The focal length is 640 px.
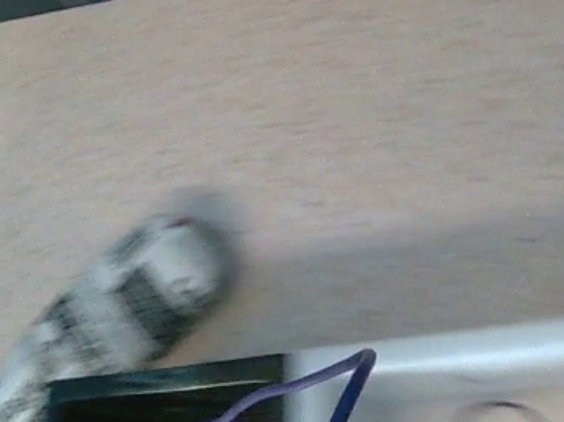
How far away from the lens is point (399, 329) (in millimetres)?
292

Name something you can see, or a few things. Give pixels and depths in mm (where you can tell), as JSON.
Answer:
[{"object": "black bin", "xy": [141, 416], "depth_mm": 298}, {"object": "short purple-blue cable", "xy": [340, 411]}]

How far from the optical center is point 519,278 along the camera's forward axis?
0.28m

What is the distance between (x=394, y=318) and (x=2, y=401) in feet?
0.70

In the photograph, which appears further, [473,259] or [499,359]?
[473,259]

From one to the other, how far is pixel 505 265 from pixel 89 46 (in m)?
0.35

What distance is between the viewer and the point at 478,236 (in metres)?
0.29

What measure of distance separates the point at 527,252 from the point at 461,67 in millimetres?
107

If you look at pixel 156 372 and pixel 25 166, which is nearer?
pixel 156 372

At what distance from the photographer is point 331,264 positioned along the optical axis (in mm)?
323

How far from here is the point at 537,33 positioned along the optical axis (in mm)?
318

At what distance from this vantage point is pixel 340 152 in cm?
34.5

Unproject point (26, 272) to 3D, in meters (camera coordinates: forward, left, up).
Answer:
(0.426, 0.168, -0.041)

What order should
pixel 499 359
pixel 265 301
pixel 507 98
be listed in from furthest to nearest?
1. pixel 265 301
2. pixel 507 98
3. pixel 499 359

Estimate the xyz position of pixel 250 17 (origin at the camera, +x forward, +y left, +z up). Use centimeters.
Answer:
(41.8, 2.0, 12.4)

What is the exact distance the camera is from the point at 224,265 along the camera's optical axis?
34.9 centimetres

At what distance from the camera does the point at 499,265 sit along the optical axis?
0.928 feet
